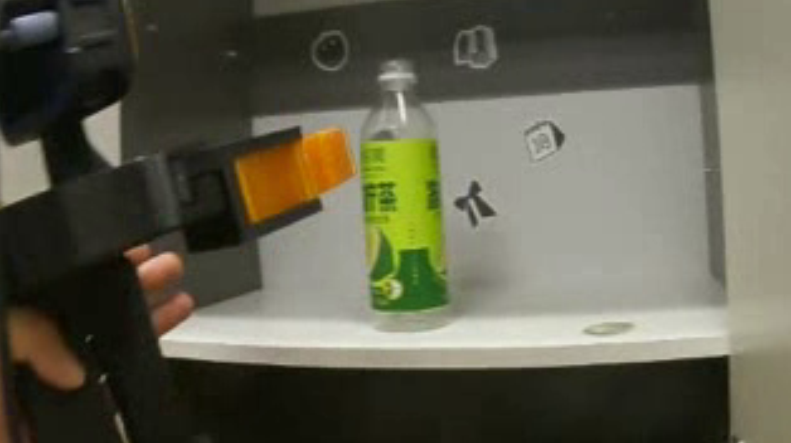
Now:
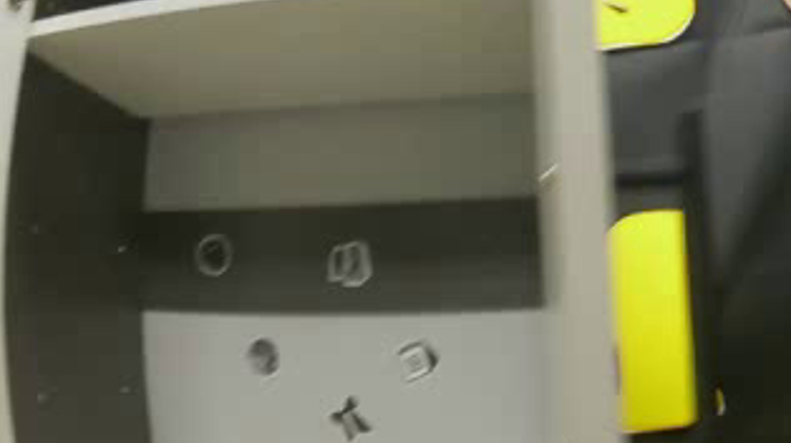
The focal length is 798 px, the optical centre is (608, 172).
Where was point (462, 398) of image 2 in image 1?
[588, 176]
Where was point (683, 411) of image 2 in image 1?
hidden
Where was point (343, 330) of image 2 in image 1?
[467, 115]
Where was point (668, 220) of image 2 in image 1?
hidden
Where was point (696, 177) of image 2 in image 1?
out of view
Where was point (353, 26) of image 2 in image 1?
out of view
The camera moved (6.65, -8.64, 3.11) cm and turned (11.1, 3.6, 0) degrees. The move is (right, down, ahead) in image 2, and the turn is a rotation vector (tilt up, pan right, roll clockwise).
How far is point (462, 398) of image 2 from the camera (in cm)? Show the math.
Same point in image 1: (588, 176)
Lens distortion: too large to triangulate
Depth ≈ 70.8 cm
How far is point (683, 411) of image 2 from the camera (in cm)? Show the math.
Same point in image 1: hidden, so can't triangulate
Depth ≈ 92.6 cm
